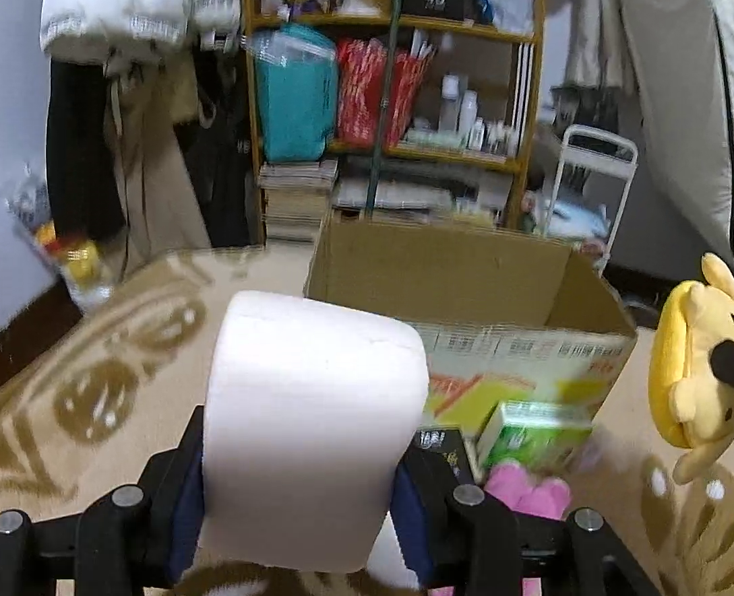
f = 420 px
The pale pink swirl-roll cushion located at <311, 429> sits 3.4 inches from the camera.
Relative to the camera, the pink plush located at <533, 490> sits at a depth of 9.2 inches.
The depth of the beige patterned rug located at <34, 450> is 10.0 inches.
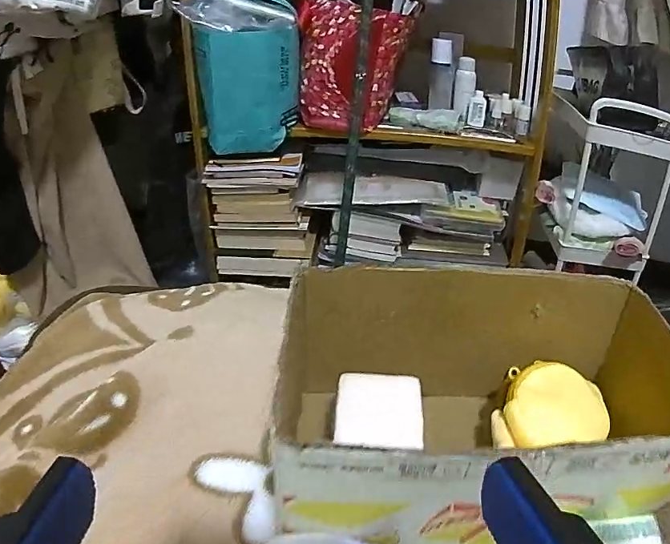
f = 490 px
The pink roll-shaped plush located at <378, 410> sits 10.8 inches from the camera.
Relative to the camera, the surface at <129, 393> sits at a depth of 13.9 inches.
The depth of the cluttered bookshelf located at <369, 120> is 35.9 inches.
